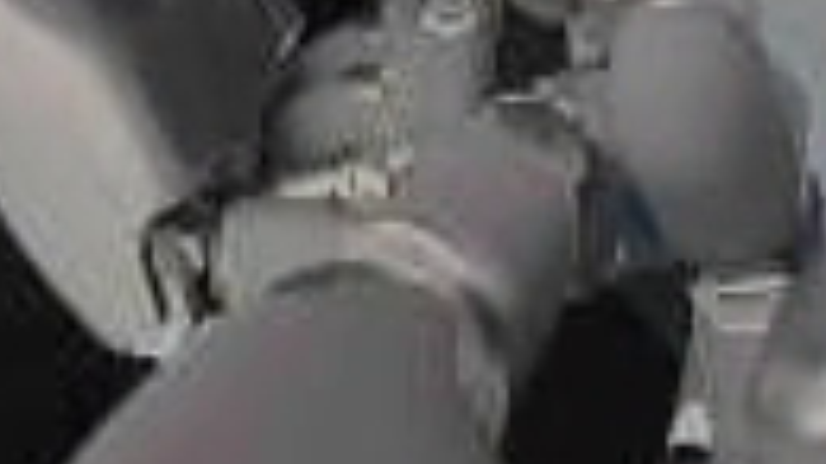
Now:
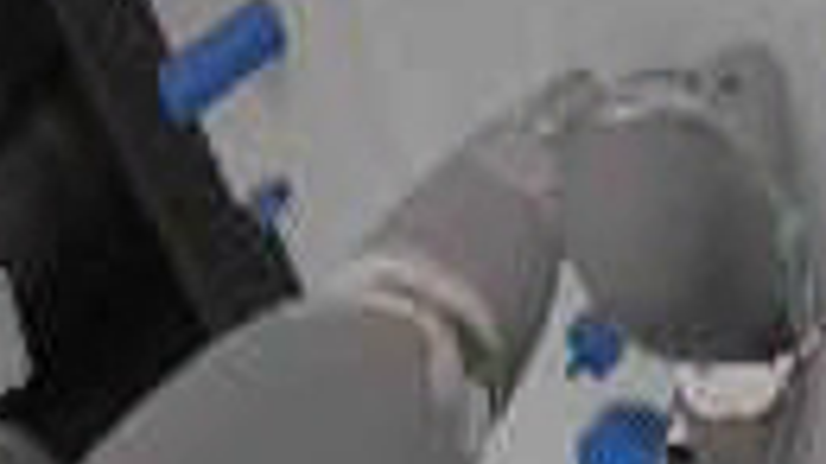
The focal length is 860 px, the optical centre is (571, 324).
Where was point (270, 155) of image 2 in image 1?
out of view
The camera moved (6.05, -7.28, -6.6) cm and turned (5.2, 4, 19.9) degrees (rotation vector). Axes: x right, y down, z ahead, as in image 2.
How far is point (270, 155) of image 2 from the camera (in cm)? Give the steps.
Same point in image 1: out of view, so can't triangulate
Depth ≈ 29.9 cm
